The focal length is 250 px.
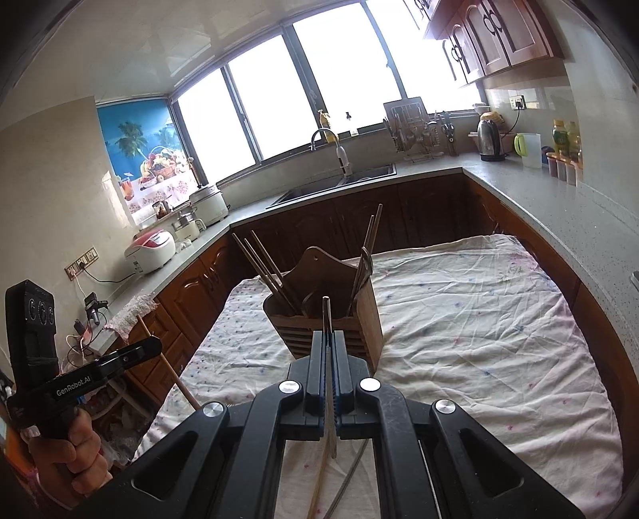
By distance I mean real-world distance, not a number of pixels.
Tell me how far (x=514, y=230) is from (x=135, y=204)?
2252mm

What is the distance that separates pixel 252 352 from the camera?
0.472 metres

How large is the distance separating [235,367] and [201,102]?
2442 millimetres

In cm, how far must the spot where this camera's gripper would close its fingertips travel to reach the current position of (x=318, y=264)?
22.8

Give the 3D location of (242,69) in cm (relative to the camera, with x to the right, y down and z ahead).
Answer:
(-72.4, -179.9, 151.4)

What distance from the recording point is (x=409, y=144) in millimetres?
1329

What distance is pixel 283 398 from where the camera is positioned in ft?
0.239

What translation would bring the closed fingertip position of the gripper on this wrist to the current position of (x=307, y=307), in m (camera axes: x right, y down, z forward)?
(-0.024, 0.007, 0.194)

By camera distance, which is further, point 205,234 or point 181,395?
point 205,234

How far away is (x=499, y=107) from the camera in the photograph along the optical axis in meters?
1.091

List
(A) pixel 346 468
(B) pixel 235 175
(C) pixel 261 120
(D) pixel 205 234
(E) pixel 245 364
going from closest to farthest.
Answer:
(A) pixel 346 468, (E) pixel 245 364, (D) pixel 205 234, (C) pixel 261 120, (B) pixel 235 175

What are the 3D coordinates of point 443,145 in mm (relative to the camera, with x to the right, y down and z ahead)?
(758, -816, 1281)

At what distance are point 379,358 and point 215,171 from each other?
239.6 cm

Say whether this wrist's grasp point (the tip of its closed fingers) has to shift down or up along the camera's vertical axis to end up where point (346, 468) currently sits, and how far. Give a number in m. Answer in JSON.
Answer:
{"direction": "down", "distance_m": 0.201}

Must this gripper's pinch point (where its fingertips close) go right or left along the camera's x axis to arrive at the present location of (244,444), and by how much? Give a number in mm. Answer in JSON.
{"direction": "left", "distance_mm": 23}

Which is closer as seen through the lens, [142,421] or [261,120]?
[142,421]

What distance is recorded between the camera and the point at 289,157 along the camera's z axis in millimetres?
1726

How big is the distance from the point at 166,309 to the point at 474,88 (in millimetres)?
2467

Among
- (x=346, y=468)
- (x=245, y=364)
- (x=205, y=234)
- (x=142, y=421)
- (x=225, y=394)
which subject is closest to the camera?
(x=346, y=468)

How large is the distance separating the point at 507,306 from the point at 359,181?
1082mm

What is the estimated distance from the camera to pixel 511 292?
0.360 metres

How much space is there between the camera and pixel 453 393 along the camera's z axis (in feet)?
0.877

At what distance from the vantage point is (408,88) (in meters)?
1.377

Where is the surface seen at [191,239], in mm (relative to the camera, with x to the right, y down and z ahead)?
(-910, -236, 1490)

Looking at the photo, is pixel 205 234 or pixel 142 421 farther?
pixel 205 234

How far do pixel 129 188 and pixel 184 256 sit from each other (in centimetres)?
92.2

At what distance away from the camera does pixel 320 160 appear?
169.6cm
